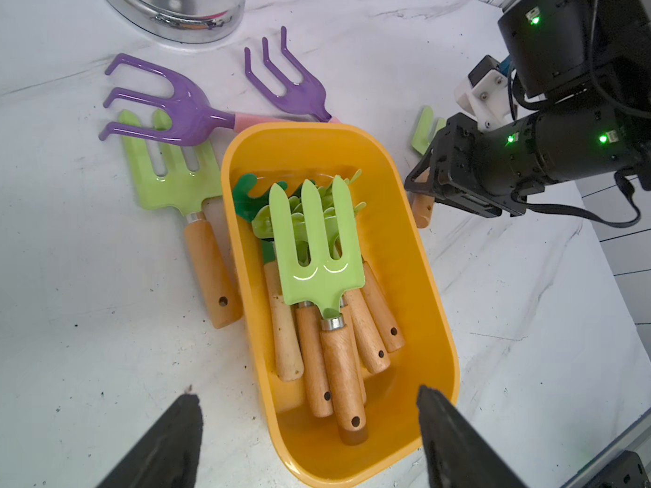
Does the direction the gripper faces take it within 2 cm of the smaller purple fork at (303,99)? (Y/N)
N.
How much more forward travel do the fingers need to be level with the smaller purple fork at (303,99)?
0.306 m.
